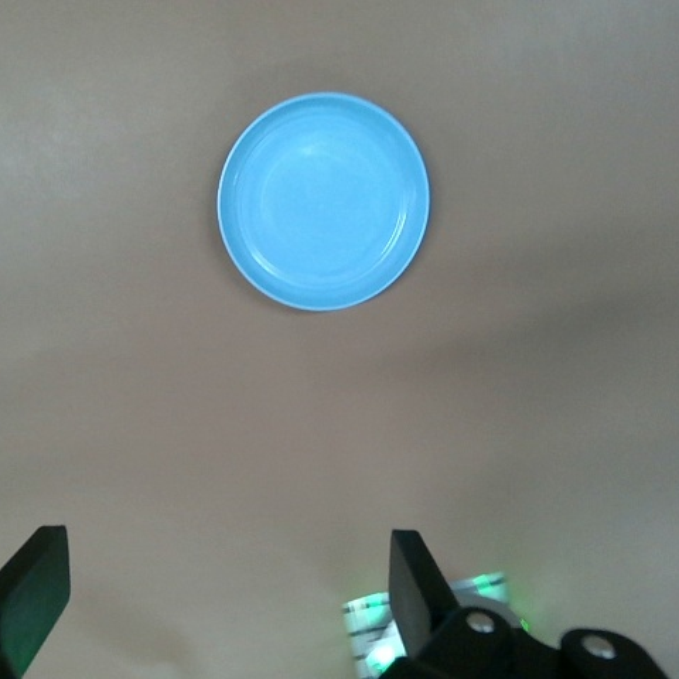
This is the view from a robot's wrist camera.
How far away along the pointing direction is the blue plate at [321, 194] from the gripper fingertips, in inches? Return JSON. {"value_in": 15.1}
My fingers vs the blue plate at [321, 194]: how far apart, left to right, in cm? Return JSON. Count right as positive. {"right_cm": 6.3}
